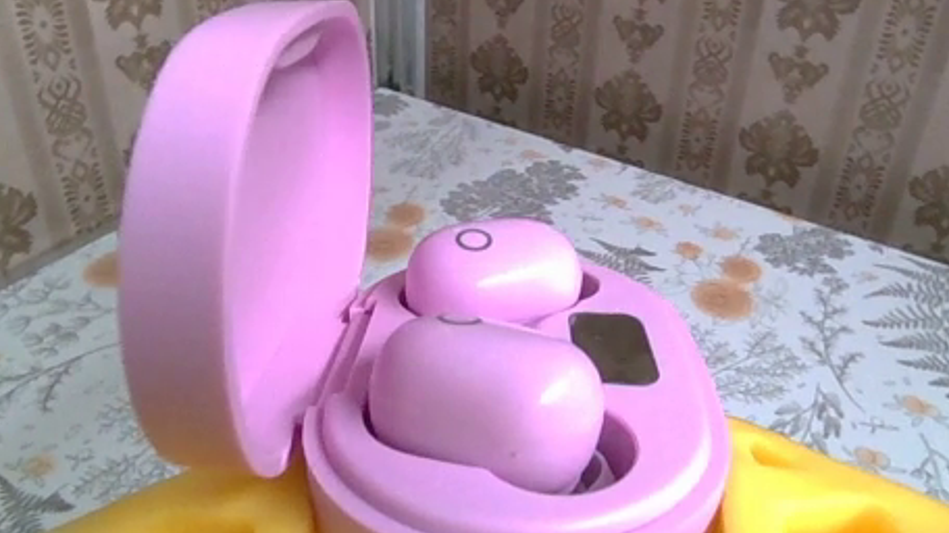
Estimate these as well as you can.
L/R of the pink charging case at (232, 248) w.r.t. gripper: left
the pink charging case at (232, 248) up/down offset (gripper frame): up: 0.043 m
